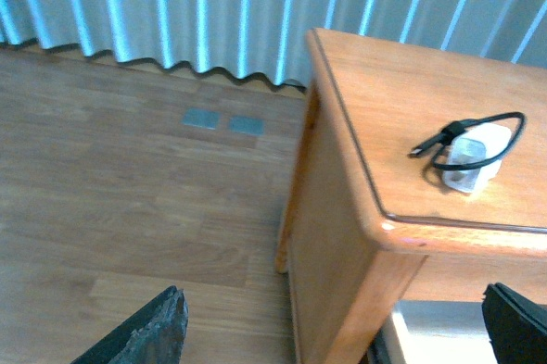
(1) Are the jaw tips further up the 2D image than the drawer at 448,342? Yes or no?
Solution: Yes.
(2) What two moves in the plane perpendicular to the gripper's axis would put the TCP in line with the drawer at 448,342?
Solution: 16.6 cm to the right / 26.0 cm down.
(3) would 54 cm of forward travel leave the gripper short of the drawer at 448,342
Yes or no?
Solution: No.
